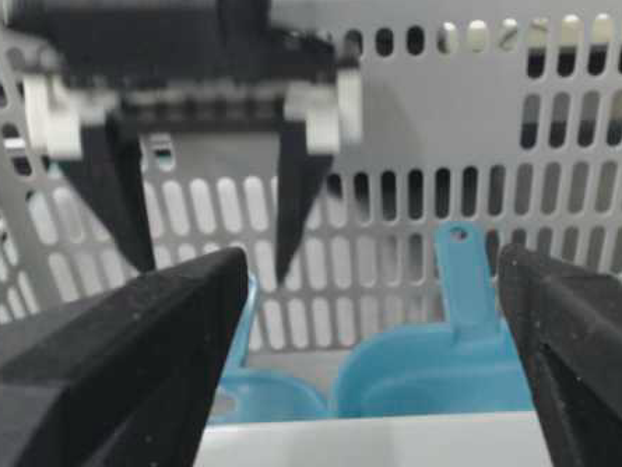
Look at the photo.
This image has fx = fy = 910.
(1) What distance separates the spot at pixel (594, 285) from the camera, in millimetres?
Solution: roughly 120 mm
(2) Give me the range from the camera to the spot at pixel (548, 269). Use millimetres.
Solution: roughly 131 mm
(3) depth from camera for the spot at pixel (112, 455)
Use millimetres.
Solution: roughly 121 mm
